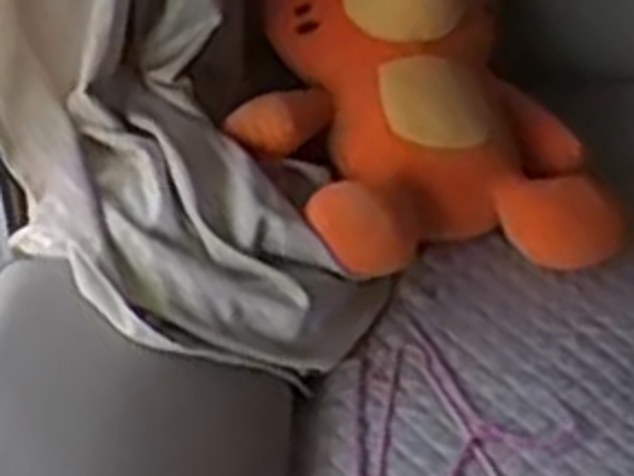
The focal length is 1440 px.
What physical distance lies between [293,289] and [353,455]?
185 mm

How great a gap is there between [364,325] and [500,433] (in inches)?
7.90

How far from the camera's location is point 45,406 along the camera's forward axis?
1332 millimetres

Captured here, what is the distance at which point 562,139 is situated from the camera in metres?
1.782

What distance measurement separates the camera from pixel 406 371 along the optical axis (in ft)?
5.147

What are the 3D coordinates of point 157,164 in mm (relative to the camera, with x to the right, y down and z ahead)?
(-175, -81, 1571)

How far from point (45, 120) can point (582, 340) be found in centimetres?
64.7

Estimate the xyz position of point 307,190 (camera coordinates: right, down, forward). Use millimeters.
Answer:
(-11, -54, 1630)

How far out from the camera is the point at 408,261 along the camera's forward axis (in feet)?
5.568

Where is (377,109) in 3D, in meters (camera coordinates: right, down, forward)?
(0.071, -0.152, 1.700)

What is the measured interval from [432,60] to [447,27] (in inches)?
2.82

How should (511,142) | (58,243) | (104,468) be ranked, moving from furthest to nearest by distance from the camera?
(511,142) → (58,243) → (104,468)

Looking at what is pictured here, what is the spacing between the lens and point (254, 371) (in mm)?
1507

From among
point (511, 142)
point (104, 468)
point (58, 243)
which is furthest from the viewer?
point (511, 142)

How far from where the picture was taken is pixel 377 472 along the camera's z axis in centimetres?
145.7

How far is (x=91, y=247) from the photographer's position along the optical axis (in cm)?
148.4

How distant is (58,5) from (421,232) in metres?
0.501

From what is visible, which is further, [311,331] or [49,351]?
[311,331]

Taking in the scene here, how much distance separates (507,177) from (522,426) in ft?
1.153

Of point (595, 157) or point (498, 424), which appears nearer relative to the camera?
point (498, 424)

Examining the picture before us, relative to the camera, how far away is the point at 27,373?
133.6cm

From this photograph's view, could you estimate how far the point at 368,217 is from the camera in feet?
5.308

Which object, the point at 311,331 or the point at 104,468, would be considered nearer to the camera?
the point at 104,468
